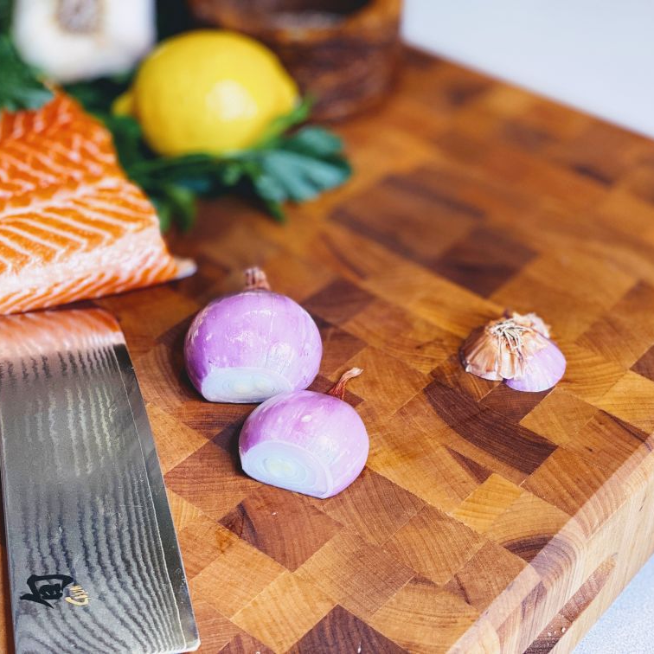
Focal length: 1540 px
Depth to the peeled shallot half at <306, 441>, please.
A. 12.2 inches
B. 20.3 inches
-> B
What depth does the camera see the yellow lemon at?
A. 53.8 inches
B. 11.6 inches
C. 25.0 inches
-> C
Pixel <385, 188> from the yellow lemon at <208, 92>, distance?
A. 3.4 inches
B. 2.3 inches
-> A
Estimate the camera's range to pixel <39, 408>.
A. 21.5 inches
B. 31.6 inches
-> A
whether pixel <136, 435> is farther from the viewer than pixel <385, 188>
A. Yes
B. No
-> B
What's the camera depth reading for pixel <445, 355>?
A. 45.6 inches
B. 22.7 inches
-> B
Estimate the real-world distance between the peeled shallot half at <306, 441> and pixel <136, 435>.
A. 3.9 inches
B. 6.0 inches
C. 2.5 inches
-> C
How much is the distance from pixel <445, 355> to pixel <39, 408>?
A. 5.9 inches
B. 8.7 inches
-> A
